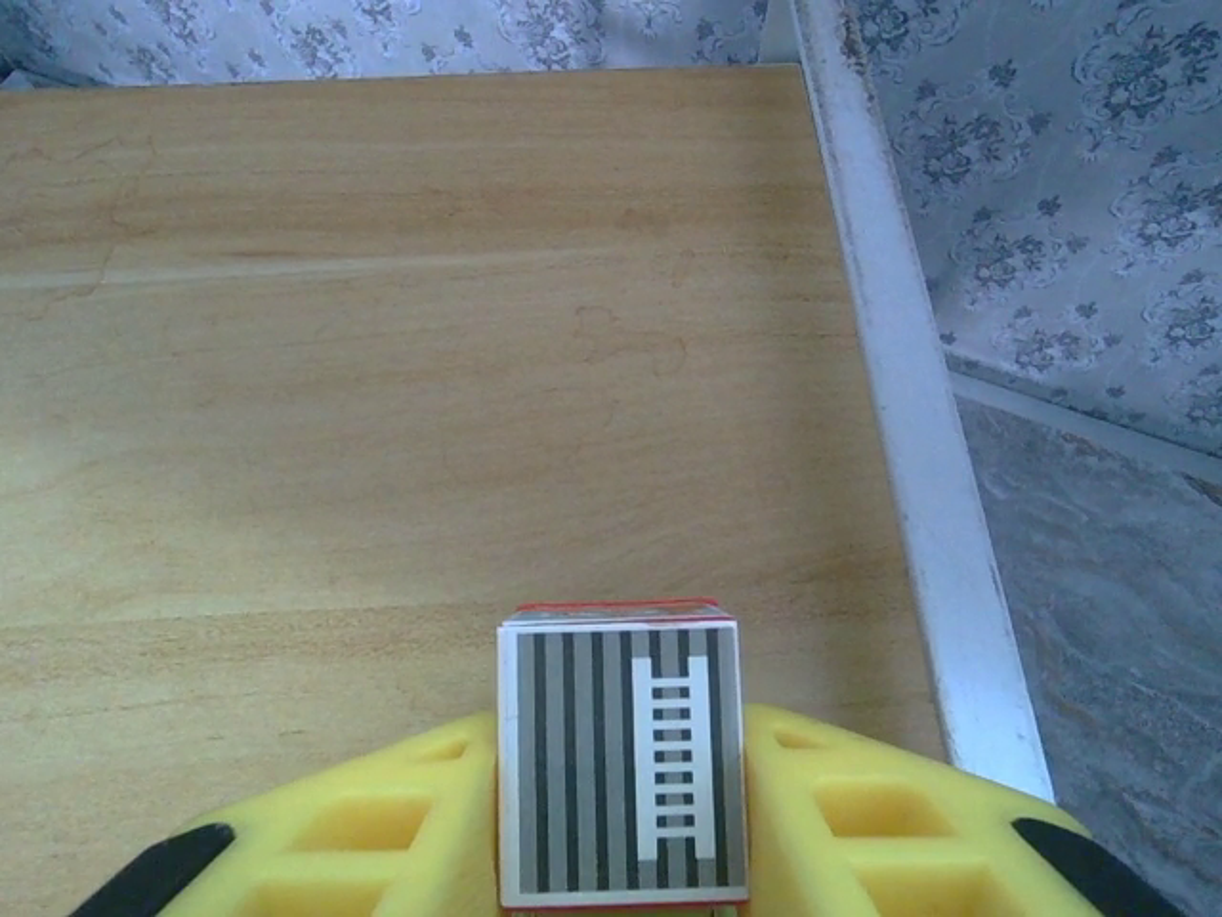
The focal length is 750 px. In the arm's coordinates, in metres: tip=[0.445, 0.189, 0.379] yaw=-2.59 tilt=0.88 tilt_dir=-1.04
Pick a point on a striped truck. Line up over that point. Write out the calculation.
Striped truck: pixel (621, 805)
Going straight down, the gripper lands at: (621, 741)
Error right in the picture ~ -0.001 m
Error up in the picture ~ -0.008 m
Picture right, in the arm's axes = (cos(yaw), sin(yaw)) = (cos(-2.59), sin(-2.59)) = (-0.852, -0.524)
Picture up, in the arm's axes = (-sin(yaw), cos(yaw)) = (0.524, -0.852)
Move = error right * picture right + error up * picture up = -0.001 * (-0.852, -0.524) + (-0.008) * (0.524, -0.852) = (-0.003, 0.007) m
New position = tip + move = (0.445, 0.189) + (-0.003, 0.007) = (0.442, 0.196) m
Distance to move = sqrt((-0.003)**2 + 0.007**2) = 0.008 m
Lined up before the move (within 0.02 m)? 0.008 < 0.02, so yes
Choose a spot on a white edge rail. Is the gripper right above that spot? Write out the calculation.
White edge rail: pixel (917, 440)
Going straight down, the gripper lands at: (621, 741)
Error right in the picture ~ 0.044 m
Error up in the picture ~ 0.041 m
Picture right, in the arm's axes = (cos(yaw), sin(yaw)) = (cos(-2.59), sin(-2.59)) = (-0.852, -0.524)
Picture up, in the arm's axes = (-sin(yaw), cos(yaw)) = (0.524, -0.852)
Move = error right * picture right + error up * picture up = 0.044 * (-0.852, -0.524) + 0.041 * (0.524, -0.852) = (-0.016, -0.058) m
New position = tip + move = (0.445, 0.189) + (-0.016, -0.058) = (0.429, 0.131) m
Distance to move = sqrt((-0.016)**2 + (-0.058)**2) = 0.060 m
Lined up (within 0.02 m)? 0.060 >= 0.02, so no
